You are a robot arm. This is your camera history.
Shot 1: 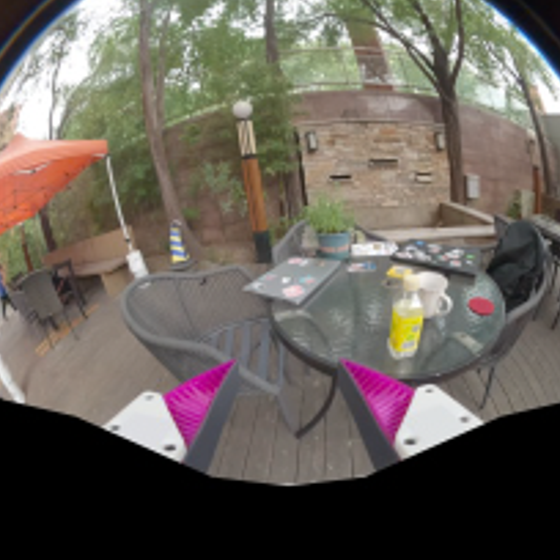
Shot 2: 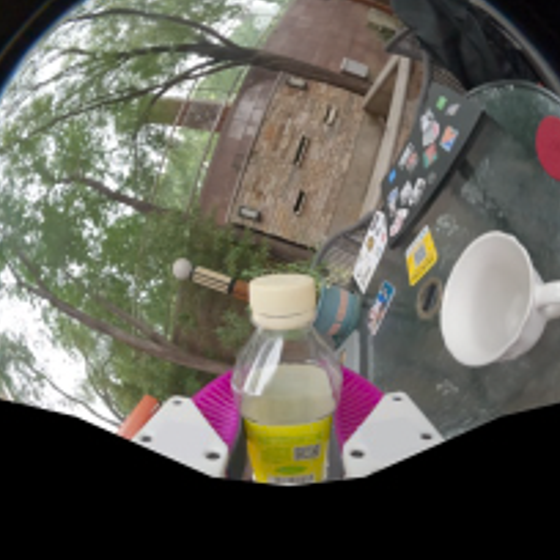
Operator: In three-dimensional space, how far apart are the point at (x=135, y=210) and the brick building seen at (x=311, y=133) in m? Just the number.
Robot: 2.74
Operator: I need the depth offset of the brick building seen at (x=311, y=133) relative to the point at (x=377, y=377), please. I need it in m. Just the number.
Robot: 2.46
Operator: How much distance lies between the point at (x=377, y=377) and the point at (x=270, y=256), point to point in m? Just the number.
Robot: 2.93
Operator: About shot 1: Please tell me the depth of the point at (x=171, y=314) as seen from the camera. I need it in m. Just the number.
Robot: 1.04
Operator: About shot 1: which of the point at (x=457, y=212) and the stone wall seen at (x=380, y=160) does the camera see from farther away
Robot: stone wall seen at (x=380, y=160)
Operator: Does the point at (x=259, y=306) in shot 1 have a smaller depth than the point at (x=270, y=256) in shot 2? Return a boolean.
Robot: True
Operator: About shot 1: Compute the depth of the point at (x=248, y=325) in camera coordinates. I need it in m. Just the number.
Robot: 1.24
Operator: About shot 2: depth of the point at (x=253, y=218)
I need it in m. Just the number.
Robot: 3.21
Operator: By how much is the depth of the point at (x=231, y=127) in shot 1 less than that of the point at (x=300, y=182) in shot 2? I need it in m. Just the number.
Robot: 0.46
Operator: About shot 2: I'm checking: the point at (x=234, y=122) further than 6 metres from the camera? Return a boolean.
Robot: False
